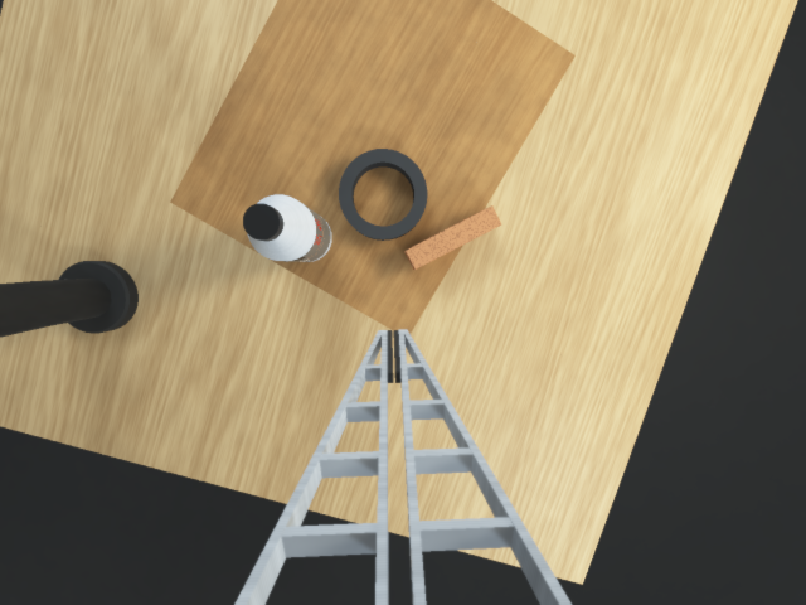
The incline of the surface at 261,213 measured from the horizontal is 0°.
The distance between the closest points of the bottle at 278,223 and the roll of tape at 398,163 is 0.024 meters.
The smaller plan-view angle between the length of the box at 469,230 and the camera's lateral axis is 27°.
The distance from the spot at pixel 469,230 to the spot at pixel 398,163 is 0.117 meters.
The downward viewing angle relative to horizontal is 84°.
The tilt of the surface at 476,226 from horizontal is 0°.
